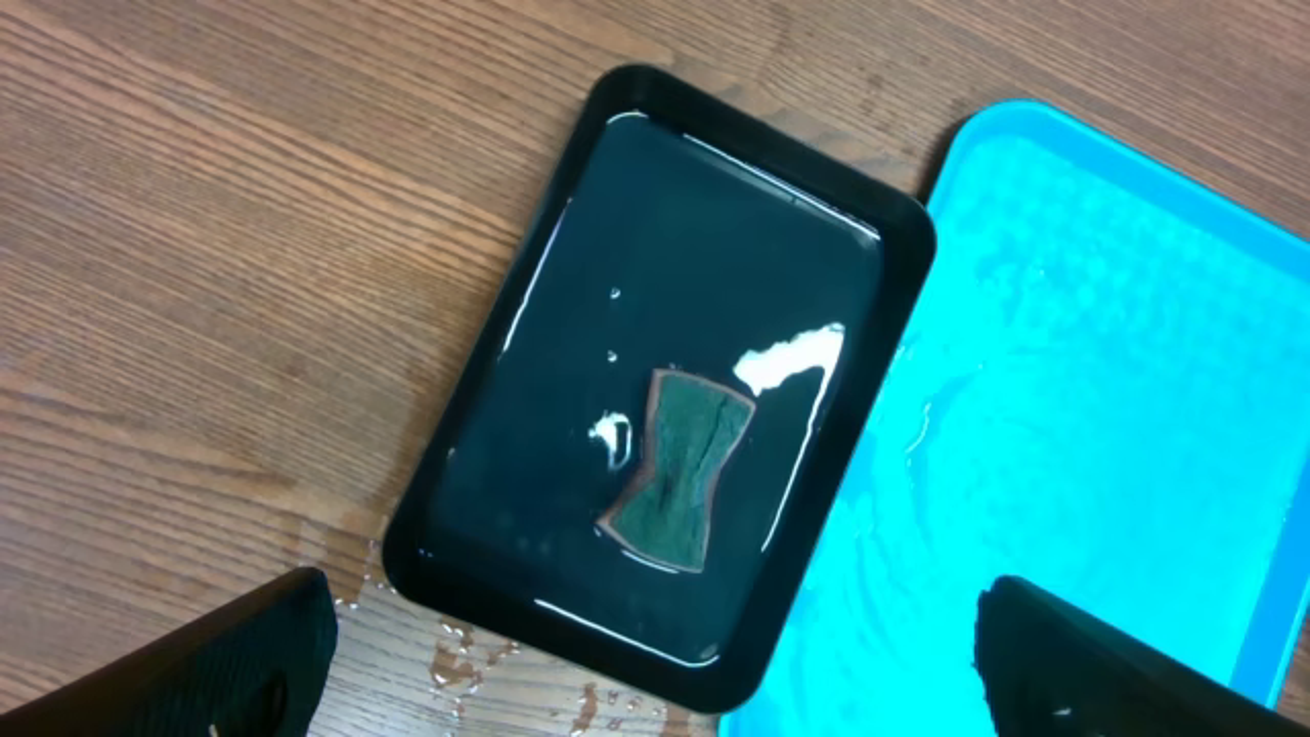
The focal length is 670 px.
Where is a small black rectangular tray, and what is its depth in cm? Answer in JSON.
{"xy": [610, 512], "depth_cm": 32.7}
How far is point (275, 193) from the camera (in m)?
0.33
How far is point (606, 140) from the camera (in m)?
0.35
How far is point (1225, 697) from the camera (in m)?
0.06
